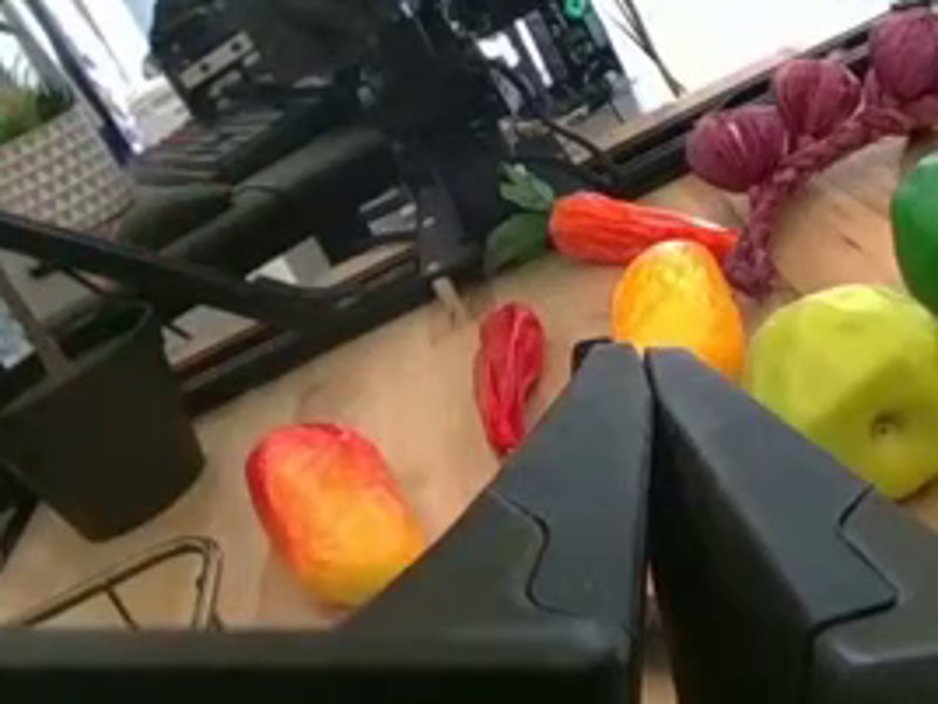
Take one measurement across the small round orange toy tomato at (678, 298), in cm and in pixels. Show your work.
Real span ≈ 5.9 cm
Edge pixels: (622, 279), (741, 320)
Span in pixels = √((741 - 622)² + (320 - 279)²) = 126 px
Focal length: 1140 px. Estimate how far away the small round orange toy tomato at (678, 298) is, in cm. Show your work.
Depth = focal length × real span / span in pixels = 1140 × 5.9 / 126 = 53.4 cm
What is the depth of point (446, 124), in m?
0.749
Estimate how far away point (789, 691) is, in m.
0.064
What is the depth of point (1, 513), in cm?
72.6
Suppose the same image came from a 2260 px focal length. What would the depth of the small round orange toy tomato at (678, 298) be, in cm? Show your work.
Depth = focal length × real span / span in pixels = 2260 × 5.9 / 126 = 105.8 cm
